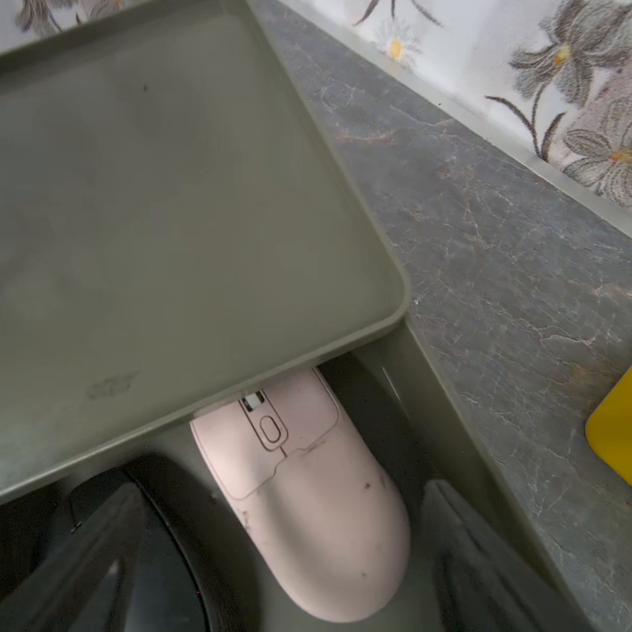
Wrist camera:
Along the camera's viewing axis, the pale pink mouse at <308, 492> is 12.9cm out.
The sideways correction needed to align the end effector with the pale pink mouse at <308, 492> is 1.2cm to the right.
